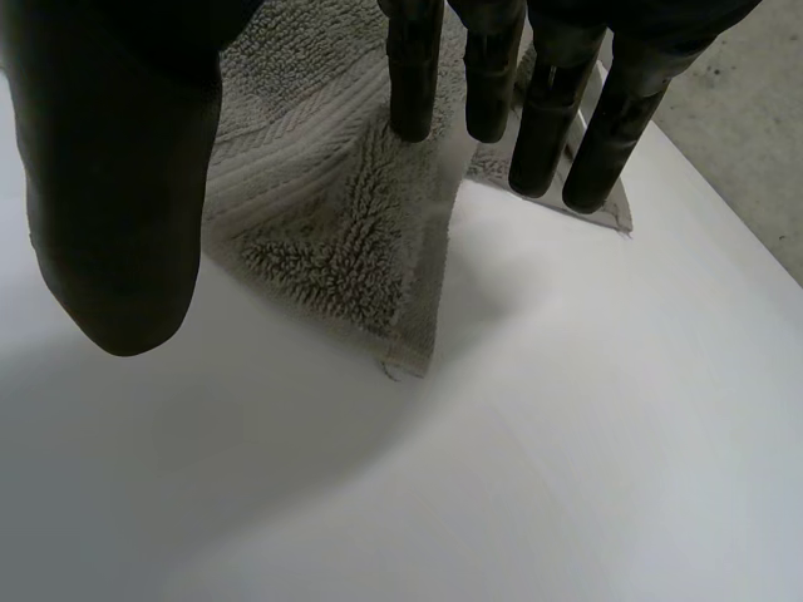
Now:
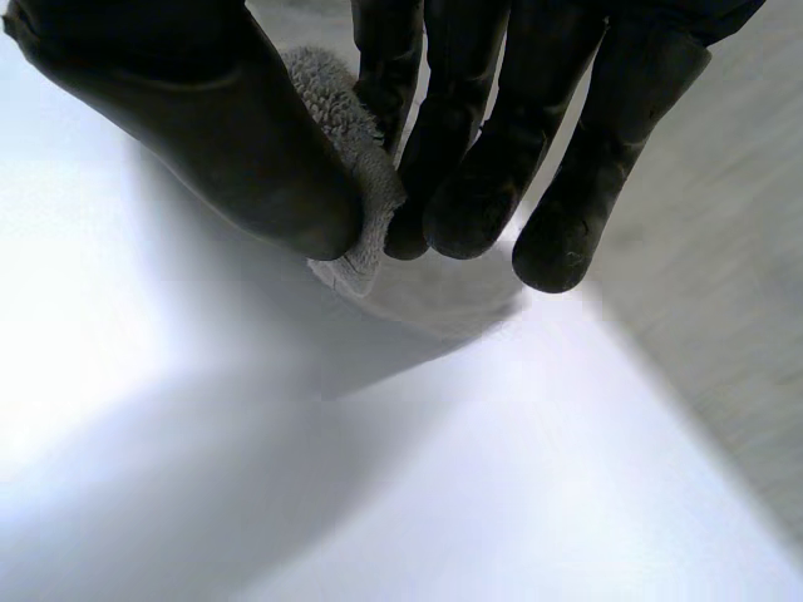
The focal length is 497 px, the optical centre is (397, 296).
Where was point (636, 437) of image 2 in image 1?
[726, 246]
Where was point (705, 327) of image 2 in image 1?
[787, 159]
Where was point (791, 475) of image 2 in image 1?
out of view
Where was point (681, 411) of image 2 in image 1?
[759, 244]
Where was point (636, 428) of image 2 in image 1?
[725, 241]
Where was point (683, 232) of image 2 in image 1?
[769, 64]
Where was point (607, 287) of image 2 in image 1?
[684, 133]
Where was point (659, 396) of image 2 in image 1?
[738, 227]
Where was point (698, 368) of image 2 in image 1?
[776, 201]
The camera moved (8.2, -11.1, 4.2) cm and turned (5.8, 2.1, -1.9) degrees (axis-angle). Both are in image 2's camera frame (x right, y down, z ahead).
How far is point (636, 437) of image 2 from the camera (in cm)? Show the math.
Match in image 1: (726, 246)
Lens distortion: small
Without the rotation = (726, 246) rotated by (-5.8, -2.1, 1.9) degrees = (700, 307)
Parallax in y = 307 - 437 = -130 px
Pixels from centre = 307 - 296 = 11 px
Depth = (focal length × move down - pixels from centre × move ahead) / parallax = (497 × (-11.1) - 11 × 4.2) / (-130) = (-5516.7 - 46.2) / (-130) = -5562.9 / (-130) = 42.8 cm
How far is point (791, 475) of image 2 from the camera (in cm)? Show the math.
Match in image 1: out of view, so can't triangulate
Depth by eye ≈ 48.0 cm
